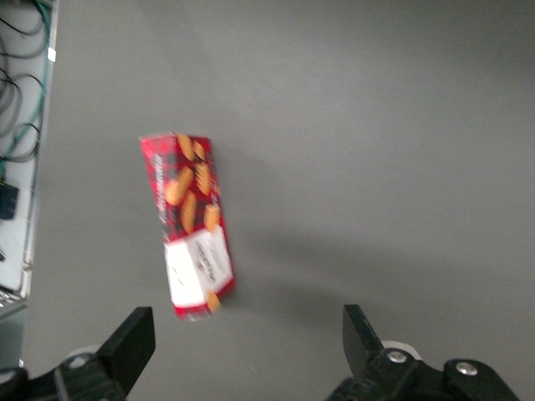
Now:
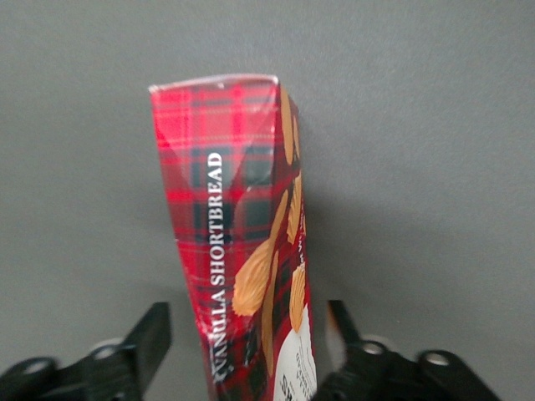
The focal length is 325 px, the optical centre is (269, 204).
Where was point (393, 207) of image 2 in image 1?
[255, 179]
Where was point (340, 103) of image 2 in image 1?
[226, 135]
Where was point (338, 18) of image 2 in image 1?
[221, 100]
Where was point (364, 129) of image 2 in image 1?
[237, 145]
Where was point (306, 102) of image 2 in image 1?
[212, 136]
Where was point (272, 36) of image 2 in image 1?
[195, 110]
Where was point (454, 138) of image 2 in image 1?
[275, 145]
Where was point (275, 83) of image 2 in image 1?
[171, 136]
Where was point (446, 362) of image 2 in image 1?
on the gripper
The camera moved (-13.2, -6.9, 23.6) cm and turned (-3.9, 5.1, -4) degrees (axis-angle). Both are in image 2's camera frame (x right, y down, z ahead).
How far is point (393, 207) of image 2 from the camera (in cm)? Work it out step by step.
In image 1: (255, 179)
Lens distortion: small
With the camera's turn undone = (255, 179) rotated by (3.9, -5.1, 4) degrees = (228, 154)
Shift in x = 228 − 393 = -165 px
Pixels from centre = 228 − 269 = -41 px
Depth = (focal length × move right − pixels from centre × move ahead) / shift = (325 × (-13.2) − (-41) × 23.6) / (-165) = (-4290 − (-967.6)) / (-165) = -3322.4 / (-165) = 20.1 cm
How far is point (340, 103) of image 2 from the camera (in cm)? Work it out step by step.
In image 1: (226, 135)
Lens distortion: small
With the camera's turn undone = (226, 135) rotated by (3.9, -5.1, 4) degrees = (201, 106)
Shift in x = 201 − 340 = -139 px
Pixels from centre = 201 − 269 = -68 px
Depth = (focal length × move right − pixels from centre × move ahead) / shift = (325 × (-13.2) − (-68) × 23.6) / (-139) = (-4290 − (-1604.8)) / (-139) = -2685.2 / (-139) = 19.3 cm
